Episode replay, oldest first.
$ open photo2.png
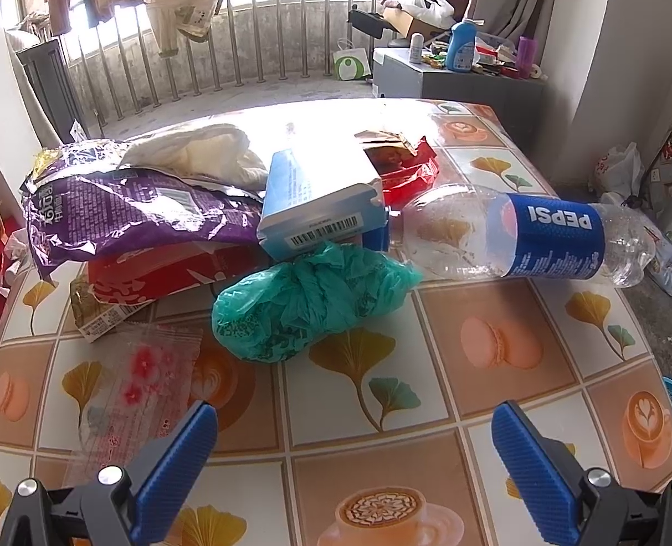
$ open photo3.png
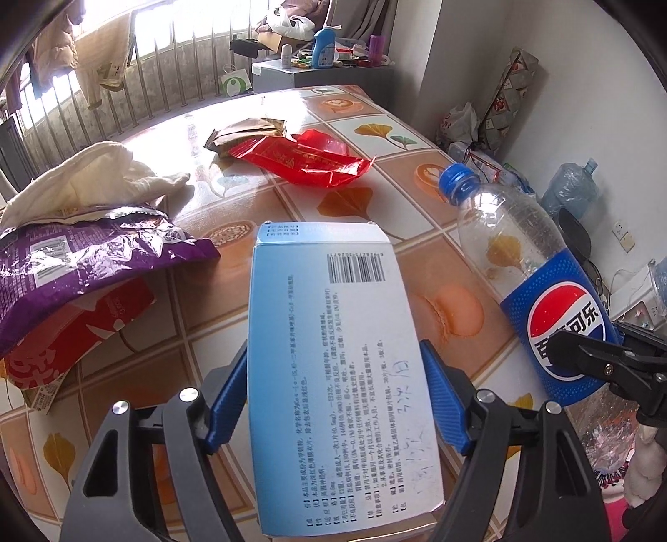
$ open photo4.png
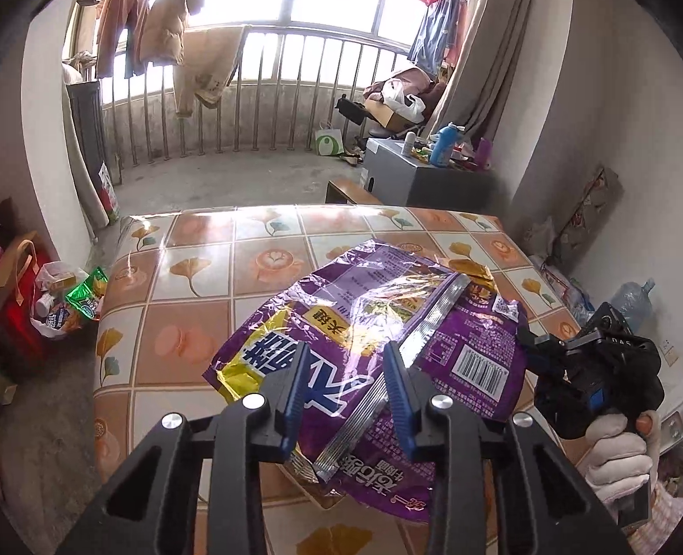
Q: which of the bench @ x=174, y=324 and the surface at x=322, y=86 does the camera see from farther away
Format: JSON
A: {"value": "surface at x=322, y=86"}
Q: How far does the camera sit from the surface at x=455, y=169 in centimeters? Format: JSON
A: {"value_cm": 102.5}
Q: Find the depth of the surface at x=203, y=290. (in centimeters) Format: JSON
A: {"value_cm": 26.8}
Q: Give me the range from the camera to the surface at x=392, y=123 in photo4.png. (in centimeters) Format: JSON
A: {"value_cm": 137.2}
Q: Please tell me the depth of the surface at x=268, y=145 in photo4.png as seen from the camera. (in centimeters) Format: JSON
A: {"value_cm": 198.6}
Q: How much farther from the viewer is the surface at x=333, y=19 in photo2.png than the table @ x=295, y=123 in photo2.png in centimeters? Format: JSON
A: {"value_cm": 134.9}
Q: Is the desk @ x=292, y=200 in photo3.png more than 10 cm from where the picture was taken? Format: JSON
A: {"value": true}
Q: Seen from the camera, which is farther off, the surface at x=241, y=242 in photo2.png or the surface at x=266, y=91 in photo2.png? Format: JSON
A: {"value": "surface at x=266, y=91 in photo2.png"}
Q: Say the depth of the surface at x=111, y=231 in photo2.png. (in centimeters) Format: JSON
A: {"value_cm": 15.6}
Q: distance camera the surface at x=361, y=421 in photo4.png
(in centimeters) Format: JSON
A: {"value_cm": 10.2}
